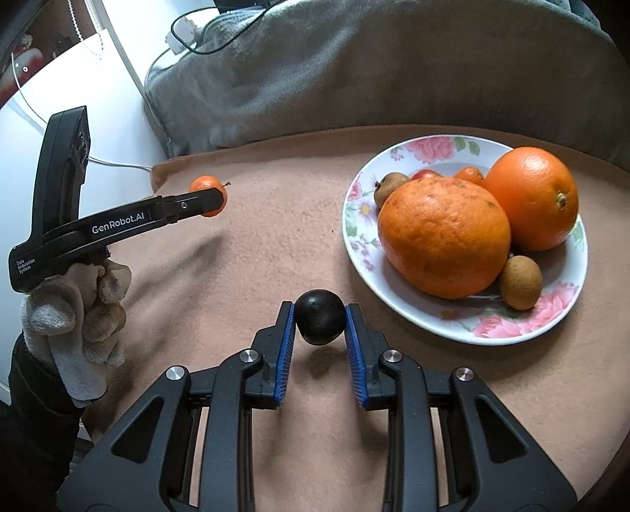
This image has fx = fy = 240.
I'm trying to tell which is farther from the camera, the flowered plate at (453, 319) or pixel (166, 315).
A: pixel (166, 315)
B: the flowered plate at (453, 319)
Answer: A
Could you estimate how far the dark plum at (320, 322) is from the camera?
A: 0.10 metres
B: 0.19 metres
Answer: A
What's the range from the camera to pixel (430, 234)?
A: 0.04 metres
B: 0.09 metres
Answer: B
